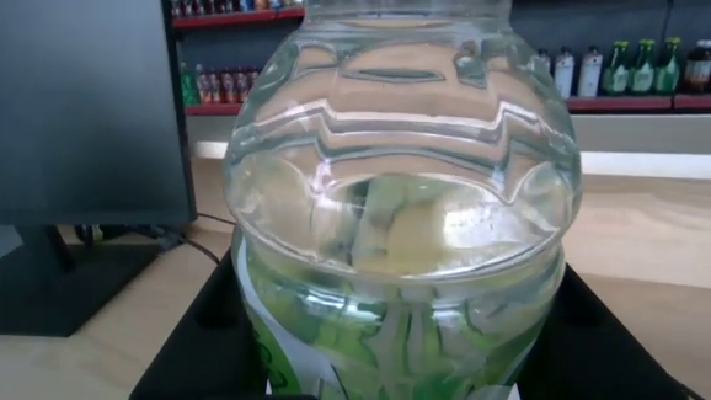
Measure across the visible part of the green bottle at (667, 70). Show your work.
Physical size ~ 19.7 cm
Endpoints: (667, 38), (667, 94)
Size in the image = 94 - 38 = 56 px
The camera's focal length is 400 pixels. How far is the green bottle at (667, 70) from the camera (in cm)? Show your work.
Depth = focal length * physical size / size in the image = 400 * 19.7 / 56 = 140.7 cm
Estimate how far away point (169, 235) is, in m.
0.564
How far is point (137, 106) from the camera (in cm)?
38.7
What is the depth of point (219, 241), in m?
0.574
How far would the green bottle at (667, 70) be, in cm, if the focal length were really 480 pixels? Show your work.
Depth = focal length * physical size / size in the image = 480 * 19.7 / 56 = 168.9 cm
